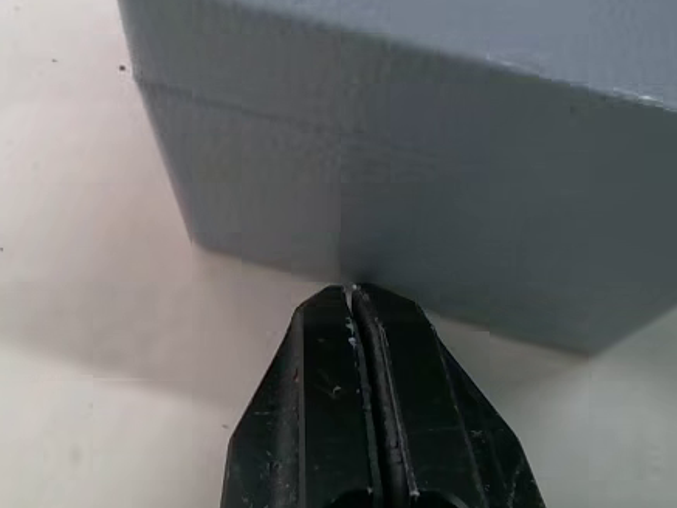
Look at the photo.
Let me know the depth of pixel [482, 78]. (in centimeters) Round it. 6 cm
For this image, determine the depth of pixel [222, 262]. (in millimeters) 103 mm
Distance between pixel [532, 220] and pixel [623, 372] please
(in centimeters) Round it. 5 cm
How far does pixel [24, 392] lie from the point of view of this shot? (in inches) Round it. 4 in
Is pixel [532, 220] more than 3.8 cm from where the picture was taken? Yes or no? yes
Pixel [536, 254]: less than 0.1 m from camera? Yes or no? yes
